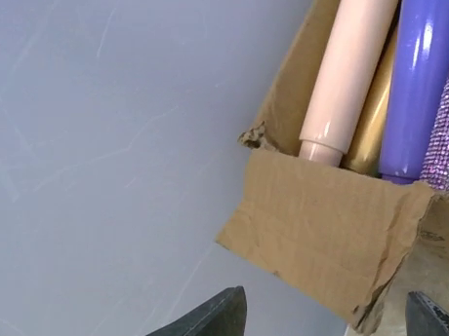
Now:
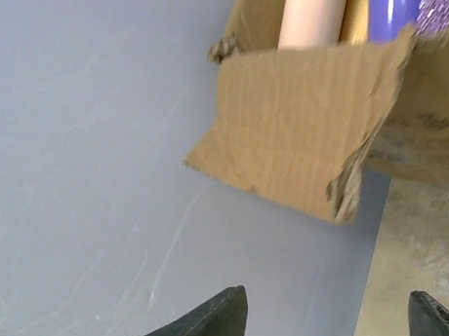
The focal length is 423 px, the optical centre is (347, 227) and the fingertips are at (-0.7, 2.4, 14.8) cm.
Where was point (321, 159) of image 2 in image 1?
[341, 266]
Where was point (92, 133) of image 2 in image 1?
[130, 199]
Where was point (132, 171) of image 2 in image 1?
[159, 233]
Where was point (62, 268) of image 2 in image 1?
[86, 314]
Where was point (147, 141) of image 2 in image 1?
[177, 207]
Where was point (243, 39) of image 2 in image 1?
[271, 127]
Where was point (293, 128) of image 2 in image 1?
[316, 231]
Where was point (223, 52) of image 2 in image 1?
[253, 138]
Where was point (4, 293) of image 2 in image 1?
[34, 335]
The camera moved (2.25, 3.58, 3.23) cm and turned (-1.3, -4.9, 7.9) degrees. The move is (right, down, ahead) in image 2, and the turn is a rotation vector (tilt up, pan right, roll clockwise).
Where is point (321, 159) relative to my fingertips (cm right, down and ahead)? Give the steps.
Same point in image 1: (341, 266)
Lens distortion: small
Without the rotation = (341, 266) rotated by (1.3, 4.9, -7.9) degrees = (382, 254)
Disparity in y = 254 − 159 = 95 px
Pixels from centre = 254 − 227 = 27 px
Depth = (focal length × move down − pixels from centre × move ahead) ÷ disparity = (423 × 3.58 − 27 × 3.23) ÷ 95 = (1514.34 − 87.21) ÷ 95 = 1427.13 ÷ 95 = 15.0 cm
Right of the camera = (x − centre x) × depth ÷ focal length = (321 − 347) × 15.0 ÷ 423 = -0.9 cm
Down from the camera = (y − centre y) × depth ÷ focal length = (159 − 227) × 15.0 ÷ 423 = -2.4 cm
Offset = (right, down, depth) − fingertips = (-0.9, -2.4, 15.0) − (-0.7, 2.4, 14.8) = (-0.2, -4.8, 0.2) cm
Would the fingertips close on that exact spot? no
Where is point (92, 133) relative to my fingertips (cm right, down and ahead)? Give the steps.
Same point in image 1: (130, 199)
Lens distortion: small
Without the rotation = (130, 199) rotated by (1.3, 4.9, -7.9) degrees = (171, 217)
Disparity in y = 217 − 133 = 84 px
Pixels from centre = 217 − 227 = -10 px
Depth = (focal length × move down − pixels from centre × move ahead) ÷ disparity = (423 × 3.58 − (-10) × 3.23) ÷ 84 = (1514.34 − (-32.3)) ÷ 84 = 1546.64 ÷ 84 = 18.4 cm
Right of the camera ≈ -11.3 cm
Down from the camera ≈ -4.1 cm
Offset = (right, down, depth) − fingertips = (-11.3, -4.1, 18.4) − (-0.7, 2.4, 14.8) = (-10.6, -6.5, 3.6) cm
Would the fingertips close on that exact spot? no
